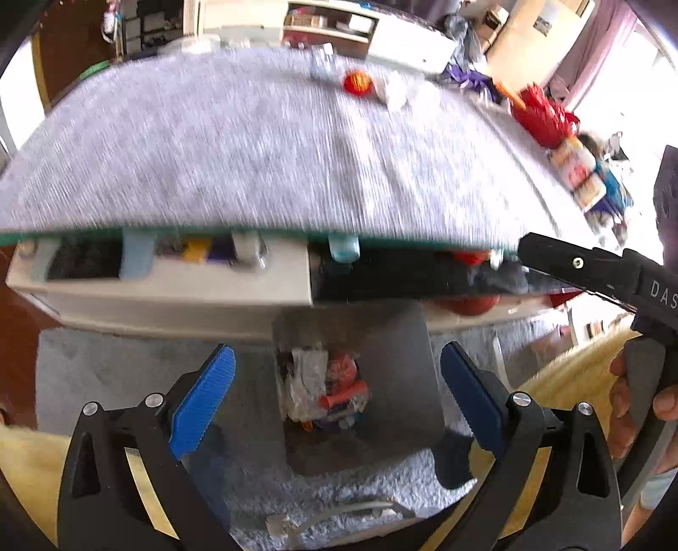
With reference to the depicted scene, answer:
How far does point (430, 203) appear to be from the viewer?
7.71 inches

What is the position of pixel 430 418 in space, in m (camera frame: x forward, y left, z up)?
(0.269, -0.110, -0.176)

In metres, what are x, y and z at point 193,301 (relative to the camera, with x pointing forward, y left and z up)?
(0.274, 0.174, -0.034)

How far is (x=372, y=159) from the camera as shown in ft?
0.68

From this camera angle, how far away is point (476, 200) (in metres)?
0.22

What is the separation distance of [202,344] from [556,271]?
0.52 m

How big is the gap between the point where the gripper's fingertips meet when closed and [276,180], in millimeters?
113

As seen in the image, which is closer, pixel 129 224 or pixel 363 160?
pixel 129 224

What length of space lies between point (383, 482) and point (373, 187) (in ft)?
1.76

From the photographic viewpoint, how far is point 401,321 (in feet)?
1.06

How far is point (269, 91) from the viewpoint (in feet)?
0.76

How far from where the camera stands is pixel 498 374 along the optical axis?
1.872ft

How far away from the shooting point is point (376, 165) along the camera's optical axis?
20.3cm

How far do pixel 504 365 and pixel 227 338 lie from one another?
69.2 centimetres

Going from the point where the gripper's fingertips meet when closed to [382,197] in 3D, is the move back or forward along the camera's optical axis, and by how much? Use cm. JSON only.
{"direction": "forward", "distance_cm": 5.4}

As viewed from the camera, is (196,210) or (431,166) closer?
(196,210)

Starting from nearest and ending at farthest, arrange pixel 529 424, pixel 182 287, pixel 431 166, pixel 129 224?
pixel 529 424 < pixel 129 224 < pixel 431 166 < pixel 182 287

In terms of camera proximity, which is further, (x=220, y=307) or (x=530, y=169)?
(x=530, y=169)

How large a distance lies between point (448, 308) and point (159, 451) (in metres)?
0.56

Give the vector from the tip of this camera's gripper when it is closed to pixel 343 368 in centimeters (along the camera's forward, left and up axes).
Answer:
(32.6, -0.7, -13.9)

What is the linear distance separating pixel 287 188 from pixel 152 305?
0.836 feet

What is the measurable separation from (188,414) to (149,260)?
27.8 centimetres

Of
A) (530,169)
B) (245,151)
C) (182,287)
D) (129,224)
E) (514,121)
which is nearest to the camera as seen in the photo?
(129,224)

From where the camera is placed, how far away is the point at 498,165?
287 millimetres

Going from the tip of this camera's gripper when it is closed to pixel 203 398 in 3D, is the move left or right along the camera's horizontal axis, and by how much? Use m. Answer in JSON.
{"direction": "left", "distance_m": 0.049}

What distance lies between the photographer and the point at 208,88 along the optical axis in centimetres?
21.7

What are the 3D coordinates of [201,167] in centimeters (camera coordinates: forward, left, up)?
(15.9, 10.0, 7.7)
